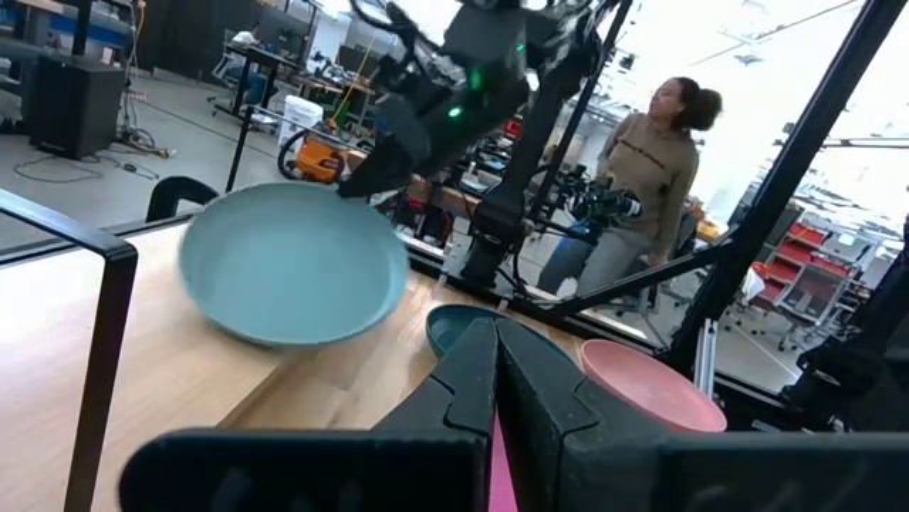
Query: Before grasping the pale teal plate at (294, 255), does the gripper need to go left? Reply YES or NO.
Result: YES
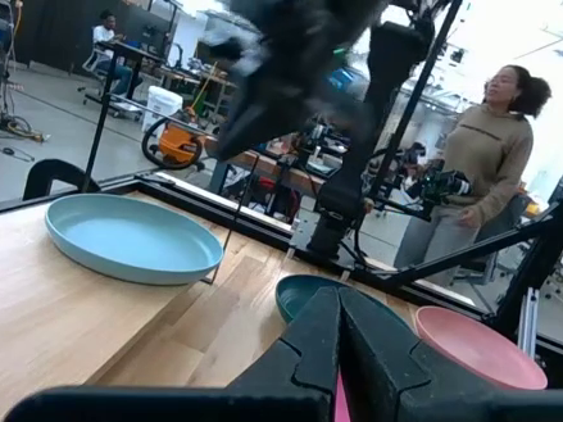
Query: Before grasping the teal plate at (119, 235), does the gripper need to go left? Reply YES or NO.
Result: YES
